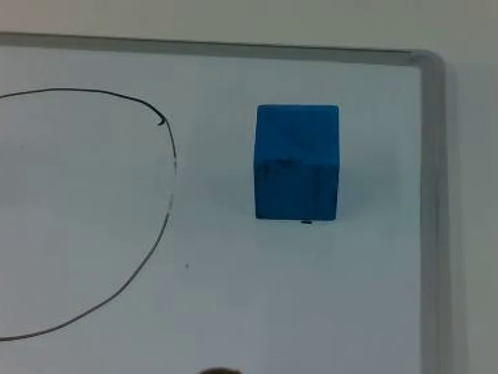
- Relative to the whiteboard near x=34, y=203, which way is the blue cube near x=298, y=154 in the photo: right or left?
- Right.
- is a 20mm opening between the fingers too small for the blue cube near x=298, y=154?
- Yes.
